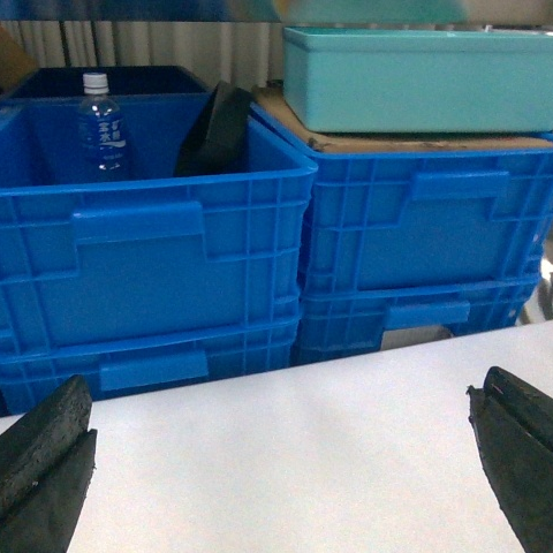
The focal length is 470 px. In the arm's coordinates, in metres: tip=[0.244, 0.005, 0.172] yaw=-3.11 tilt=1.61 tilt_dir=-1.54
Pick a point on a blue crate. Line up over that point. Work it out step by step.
Blue crate: at (82, 264)
Spot straight below the gripper: below the image
Error right in the image ≈ -0.146 m
Error up in the image ≈ 0.280 m
Image right, in the arm's axes = (cos(yaw), sin(yaw)) = (cos(-3.11), sin(-3.11)) = (-1.000, -0.032)
Image up, in the arm's axes = (-sin(yaw), cos(yaw)) = (0.032, -1.000)
Move = error right × image right + error up × image up = -0.146 × (-1.000, -0.032) + 0.280 × (0.032, -1.000) = (0.155, -0.275) m
Goal = tip + move = (0.244, 0.005) + (0.155, -0.275) = (0.399, -0.270) m
Distance to move = √(0.155² + (-0.275)²) = 0.316 m
Lined up before the move (within 0.02 m)? 0.316 ≥ 0.02, so no
